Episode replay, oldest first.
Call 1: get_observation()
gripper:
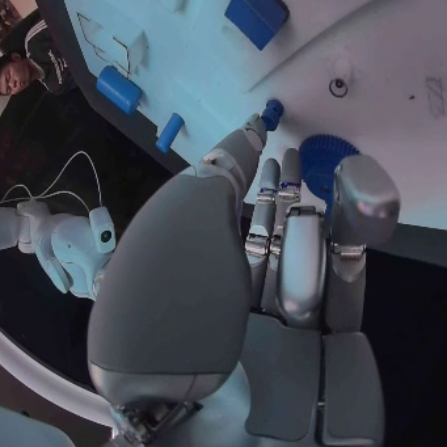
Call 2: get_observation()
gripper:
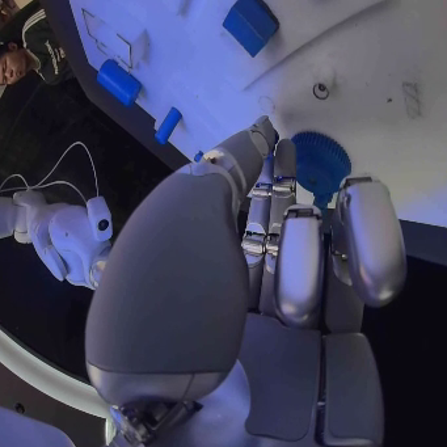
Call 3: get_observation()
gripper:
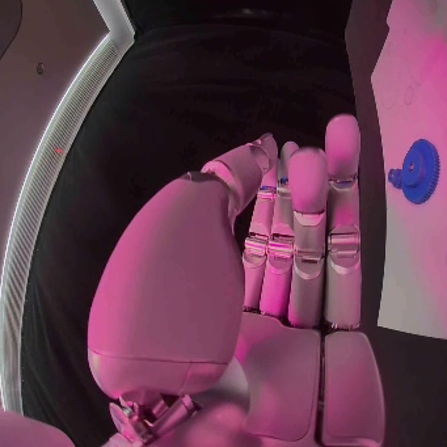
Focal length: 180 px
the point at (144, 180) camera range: 731 mm.
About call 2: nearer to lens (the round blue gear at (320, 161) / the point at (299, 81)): The point at (299, 81).
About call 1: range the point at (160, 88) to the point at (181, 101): 31 mm.
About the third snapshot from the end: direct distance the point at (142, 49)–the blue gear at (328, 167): 184 mm.
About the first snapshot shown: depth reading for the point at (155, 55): 132 mm.
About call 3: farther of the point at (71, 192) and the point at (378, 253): The point at (71, 192).
